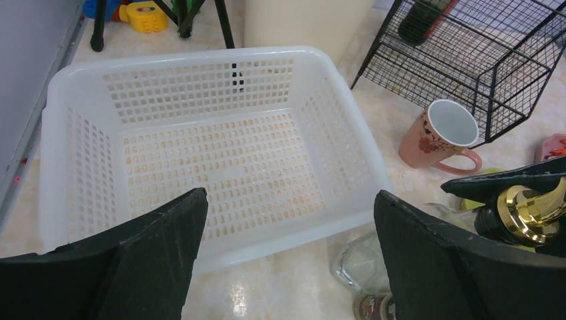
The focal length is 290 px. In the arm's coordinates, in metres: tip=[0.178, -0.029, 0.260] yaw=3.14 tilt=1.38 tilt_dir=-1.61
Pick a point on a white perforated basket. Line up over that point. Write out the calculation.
White perforated basket: pixel (180, 57)
Where the gripper would land: (257, 254)
Error right in the picture ≈ -0.109 m
Error up in the picture ≈ 0.230 m
Picture right, in the arm's axes = (cos(yaw), sin(yaw)) = (cos(3.14), sin(3.14)) = (-1.000, 0.002)
Picture up, in the arm's axes = (-sin(yaw), cos(yaw)) = (-0.002, -1.000)
Move = error right × picture right + error up × picture up = -0.109 × (-1.000, 0.002) + 0.230 × (-0.002, -1.000) = (0.109, -0.230) m
Goal = tip + move = (0.178, -0.029) + (0.109, -0.230) = (0.287, -0.259) m
Length of the move = √(0.109² + (-0.230)²) = 0.255 m
Lined up before moving (within 0.02 m)? 0.255 ≥ 0.02, so no
